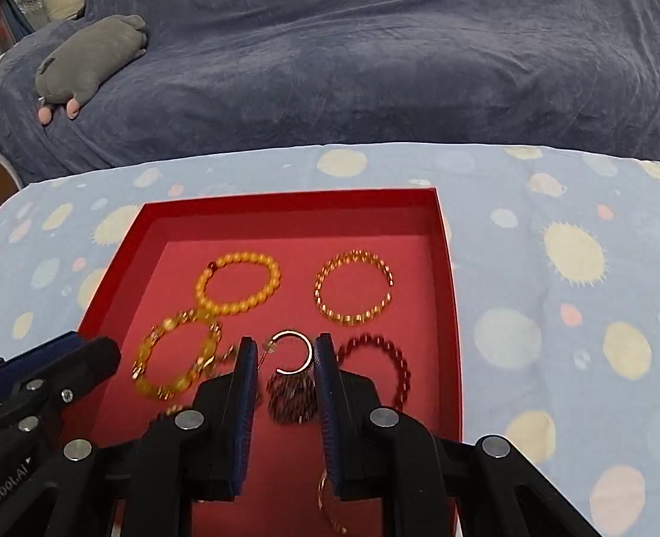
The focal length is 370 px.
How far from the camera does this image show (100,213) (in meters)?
0.37

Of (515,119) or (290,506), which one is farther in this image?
(515,119)

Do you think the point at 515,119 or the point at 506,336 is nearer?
the point at 506,336

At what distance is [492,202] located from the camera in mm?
301

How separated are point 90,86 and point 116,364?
3.453 ft

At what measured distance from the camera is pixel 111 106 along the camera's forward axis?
2.556 ft

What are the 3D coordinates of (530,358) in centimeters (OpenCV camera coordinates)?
(13.2, 5.9, 21.0)

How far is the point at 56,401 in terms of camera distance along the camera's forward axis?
0.304 feet

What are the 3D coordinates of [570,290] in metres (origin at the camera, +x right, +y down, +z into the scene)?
(0.183, 0.017, 0.235)

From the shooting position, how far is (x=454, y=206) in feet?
1.00

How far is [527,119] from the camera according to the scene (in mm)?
670

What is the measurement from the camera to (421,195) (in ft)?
0.83

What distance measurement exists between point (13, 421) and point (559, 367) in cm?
27.6

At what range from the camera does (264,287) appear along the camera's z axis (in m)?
0.27

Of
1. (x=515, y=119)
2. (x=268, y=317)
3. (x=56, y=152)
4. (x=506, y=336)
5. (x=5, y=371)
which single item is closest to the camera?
(x=5, y=371)

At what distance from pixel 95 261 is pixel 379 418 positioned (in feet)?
1.15

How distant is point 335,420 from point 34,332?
1.133 ft

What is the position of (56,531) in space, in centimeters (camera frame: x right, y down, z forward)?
(-4.5, 4.7, 3.8)

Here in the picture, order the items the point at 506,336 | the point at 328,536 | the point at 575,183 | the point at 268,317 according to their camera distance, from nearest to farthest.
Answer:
1. the point at 328,536
2. the point at 506,336
3. the point at 268,317
4. the point at 575,183

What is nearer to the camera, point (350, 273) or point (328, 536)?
point (328, 536)

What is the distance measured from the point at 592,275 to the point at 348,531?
0.25 meters

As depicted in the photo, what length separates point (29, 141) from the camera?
2.628 ft

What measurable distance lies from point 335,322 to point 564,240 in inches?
7.97
